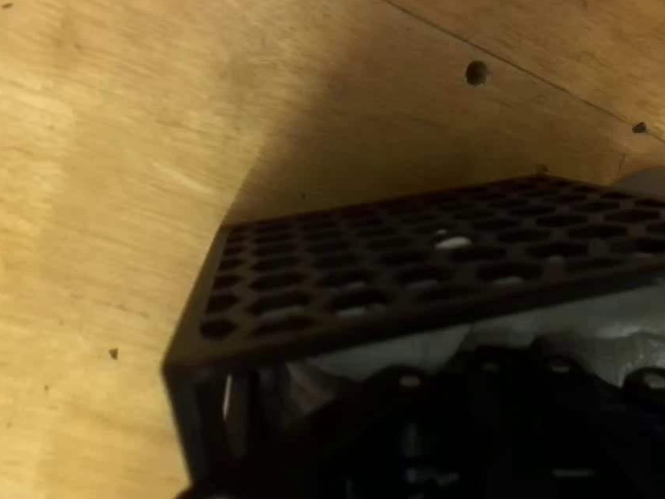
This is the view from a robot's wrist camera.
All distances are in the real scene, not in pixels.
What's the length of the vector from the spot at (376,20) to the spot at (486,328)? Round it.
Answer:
5 inches or so.
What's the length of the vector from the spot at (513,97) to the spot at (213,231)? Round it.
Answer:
5 inches or so.
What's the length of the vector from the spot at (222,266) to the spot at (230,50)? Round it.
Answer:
4 inches or so.
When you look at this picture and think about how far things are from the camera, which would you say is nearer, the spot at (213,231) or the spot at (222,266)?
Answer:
The spot at (222,266) sits closer.
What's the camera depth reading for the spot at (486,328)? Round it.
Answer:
5 inches from the camera.
